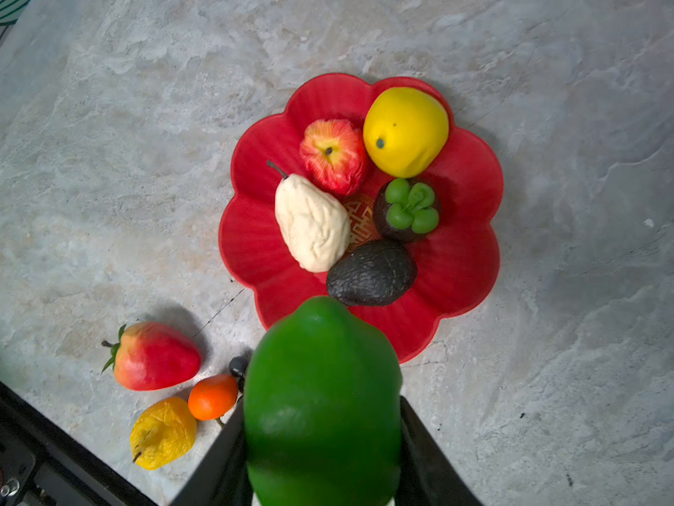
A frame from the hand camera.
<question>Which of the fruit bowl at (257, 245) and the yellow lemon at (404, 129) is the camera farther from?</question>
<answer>Farther: the fruit bowl</answer>
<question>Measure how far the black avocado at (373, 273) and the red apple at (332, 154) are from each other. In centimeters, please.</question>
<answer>Straight line: 10.2 cm.</answer>
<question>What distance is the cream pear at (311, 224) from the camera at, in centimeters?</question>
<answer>It's roughly 23.8 cm from the lens.</answer>
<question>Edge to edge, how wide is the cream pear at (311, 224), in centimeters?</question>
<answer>Somewhere near 6.1 cm.</answer>
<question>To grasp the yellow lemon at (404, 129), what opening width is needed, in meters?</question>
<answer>My estimate is 0.065 m.</answer>
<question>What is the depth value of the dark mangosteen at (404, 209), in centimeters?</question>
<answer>23.9 cm, roughly.</answer>
